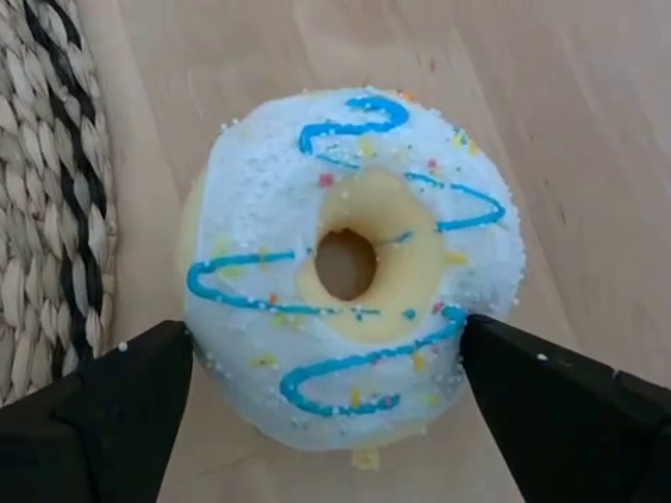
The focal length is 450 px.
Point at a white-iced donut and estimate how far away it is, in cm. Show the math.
Pixel: (334, 369)
Endpoints: (246, 418), (432, 111)
Size in pixels = √((432 - 246)² + (418 - 111)²) = 359 px
True size ≈ 7.7 cm
Distance = focal length · true size / size in pixels = 450 · 7.7 / 359 = 9.7 cm
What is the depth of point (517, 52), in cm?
13.0
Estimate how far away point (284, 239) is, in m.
0.090
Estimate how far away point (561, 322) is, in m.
0.121
